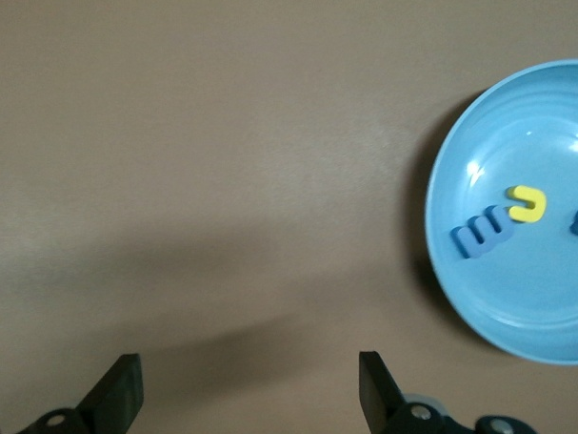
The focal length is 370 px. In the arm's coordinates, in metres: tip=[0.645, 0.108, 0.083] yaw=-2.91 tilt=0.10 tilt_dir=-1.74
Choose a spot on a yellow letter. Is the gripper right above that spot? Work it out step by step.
Yellow letter: at (530, 202)
Spot straight below the gripper: (253, 308)
Offset right in the image ≈ 0.190 m
Offset up in the image ≈ 0.068 m
Image right, in the arm's axes = (cos(yaw), sin(yaw)) = (cos(-2.91), sin(-2.91)) = (-0.973, -0.230)
Image up, in the arm's axes = (-sin(yaw), cos(yaw)) = (0.230, -0.973)
Move = offset right × image right + offset up × image up = 0.190 × (-0.973, -0.230) + 0.068 × (0.230, -0.973) = (-0.169, -0.110) m
Goal = tip + move = (0.645, 0.108) + (-0.169, -0.110) = (0.476, -0.002) m
Distance to move = √((-0.169)² + (-0.110)²) = 0.202 m
Lined up (within 0.02 m)? 0.202 ≥ 0.02, so no
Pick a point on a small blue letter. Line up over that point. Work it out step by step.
Small blue letter: at (481, 235)
Spot straight below the gripper: (253, 308)
Offset right in the image ≈ 0.154 m
Offset up in the image ≈ 0.047 m
Image right, in the arm's axes = (cos(yaw), sin(yaw)) = (cos(-2.91), sin(-2.91)) = (-0.973, -0.230)
Image up, in the arm's axes = (-sin(yaw), cos(yaw)) = (0.230, -0.973)
Move = offset right × image right + offset up × image up = 0.154 × (-0.973, -0.230) + 0.047 × (0.230, -0.973) = (-0.139, -0.081) m
Goal = tip + move = (0.645, 0.108) + (-0.139, -0.081) = (0.506, 0.027) m
Distance to move = √((-0.139)² + (-0.081)²) = 0.161 m
Lined up to begin with (within 0.02 m)? 0.161 ≥ 0.02, so no
